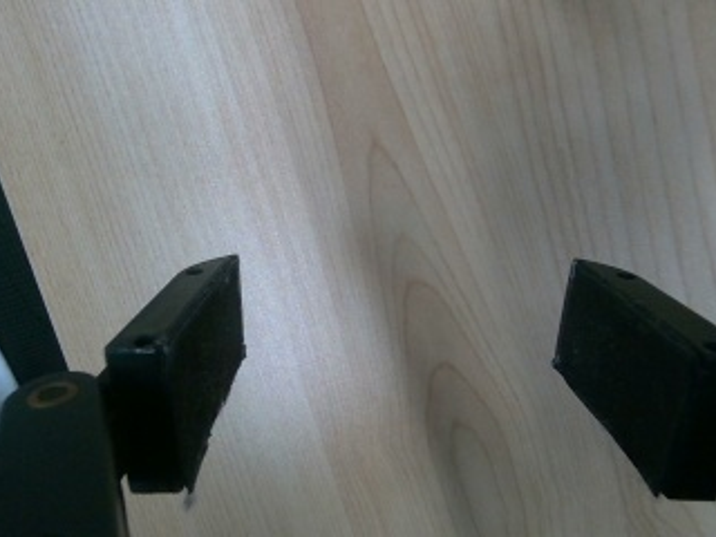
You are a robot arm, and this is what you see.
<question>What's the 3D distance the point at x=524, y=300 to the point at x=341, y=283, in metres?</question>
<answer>0.062</answer>
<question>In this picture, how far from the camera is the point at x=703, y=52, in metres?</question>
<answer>0.152</answer>
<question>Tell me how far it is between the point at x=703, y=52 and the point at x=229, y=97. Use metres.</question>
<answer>0.151</answer>
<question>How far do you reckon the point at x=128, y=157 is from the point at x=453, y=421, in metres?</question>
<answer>0.143</answer>
